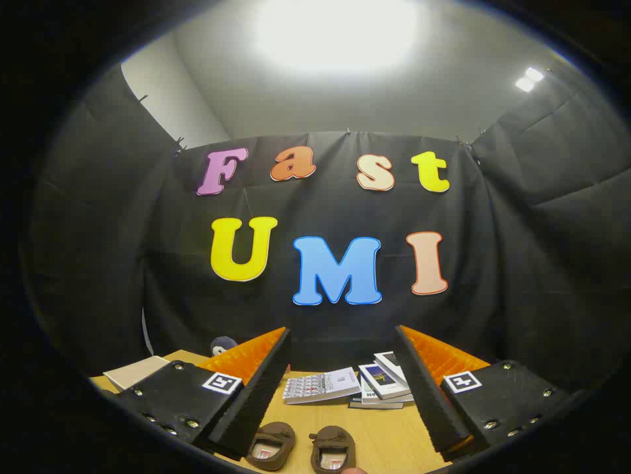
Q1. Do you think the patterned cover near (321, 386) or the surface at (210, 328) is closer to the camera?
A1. The patterned cover near (321, 386).

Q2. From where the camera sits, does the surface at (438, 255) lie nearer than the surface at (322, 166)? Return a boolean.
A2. True

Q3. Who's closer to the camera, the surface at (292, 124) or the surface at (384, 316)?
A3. The surface at (384, 316).

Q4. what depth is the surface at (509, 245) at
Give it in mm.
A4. 593 millimeters.

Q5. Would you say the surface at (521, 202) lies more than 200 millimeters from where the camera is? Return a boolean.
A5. True

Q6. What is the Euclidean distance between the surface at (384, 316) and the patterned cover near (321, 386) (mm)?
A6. 390 millimeters.

